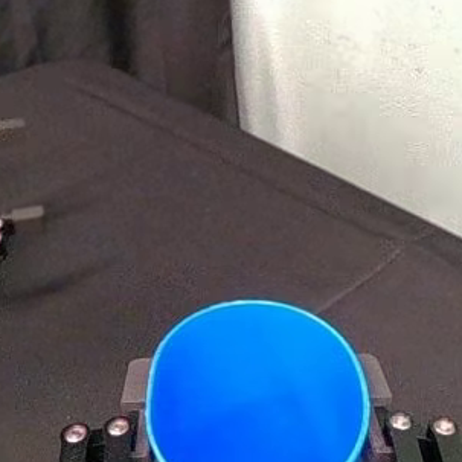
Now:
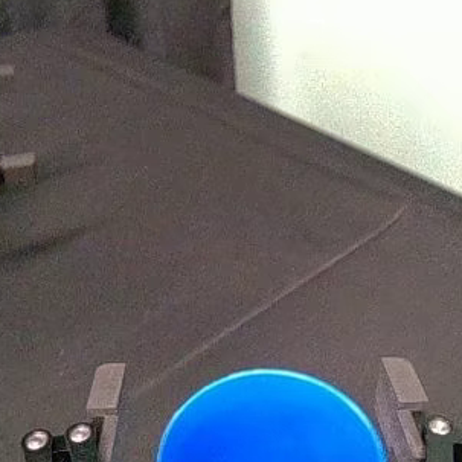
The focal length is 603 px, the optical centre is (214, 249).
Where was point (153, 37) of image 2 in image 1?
[158, 70]
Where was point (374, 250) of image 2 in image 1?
[371, 291]
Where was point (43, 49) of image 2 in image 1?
[51, 85]
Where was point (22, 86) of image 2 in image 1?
[31, 123]
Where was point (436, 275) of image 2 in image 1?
[431, 315]
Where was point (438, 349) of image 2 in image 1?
[432, 391]
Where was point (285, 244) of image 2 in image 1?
[285, 285]
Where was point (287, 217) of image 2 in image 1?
[287, 257]
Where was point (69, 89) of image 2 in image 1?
[76, 126]
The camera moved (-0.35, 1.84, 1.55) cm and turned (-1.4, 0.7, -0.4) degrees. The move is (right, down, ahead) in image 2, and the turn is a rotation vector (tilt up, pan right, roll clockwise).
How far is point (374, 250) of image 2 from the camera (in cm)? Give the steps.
Match in image 1: (371, 291)
Lens distortion: small
Corrected for the turn = (371, 291) rotated by (1.4, -0.7, 0.4) degrees = (363, 277)
Disparity in y = 277 − 250 = 27 px
Pixels from centre = 277 − 249 = 28 px
Depth = (focal length × move down − pixels from centre × move ahead) / disparity = (603 × 1.84 − 28 × 1.55) / 27 = (1109.52 − 43.4) / 27 = 1066.12 / 27 = 39.5 cm
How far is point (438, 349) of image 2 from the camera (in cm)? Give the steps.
Match in image 1: (432, 391)
Lens distortion: small
Corrected for the turn = (432, 391) rotated by (1.4, -0.7, 0.4) degrees = (422, 376)
Disparity in y = 376 − 349 = 27 px
Pixels from centre = 376 − 249 = 127 px
Depth = (focal length × move down − pixels from centre × move ahead) / disparity = (603 × 1.84 − 127 × 1.55) / 27 = (1109.52 − 196.85) / 27 = 912.67 / 27 = 33.8 cm
